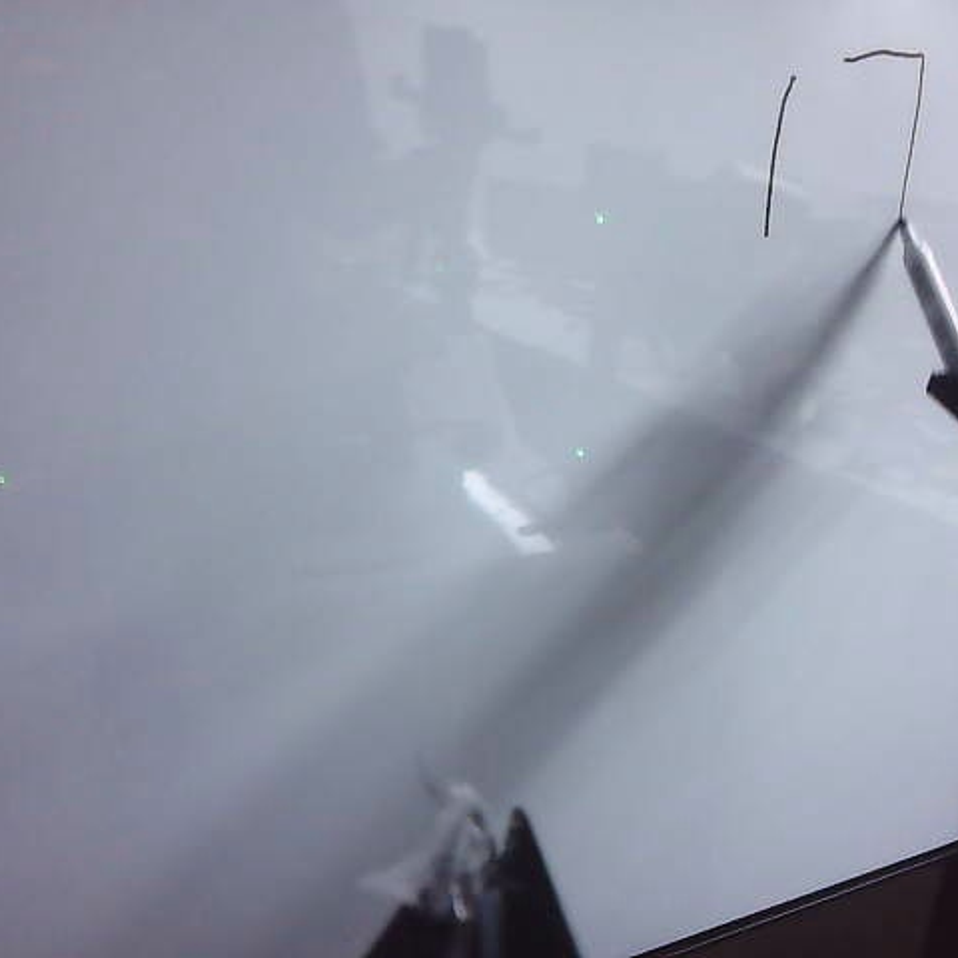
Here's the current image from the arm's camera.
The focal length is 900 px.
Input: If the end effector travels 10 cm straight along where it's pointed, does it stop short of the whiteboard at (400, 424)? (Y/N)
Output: Y
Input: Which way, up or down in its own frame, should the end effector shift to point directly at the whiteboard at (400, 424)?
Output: down
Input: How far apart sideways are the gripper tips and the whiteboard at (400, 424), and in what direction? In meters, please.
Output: left by 0.070 m
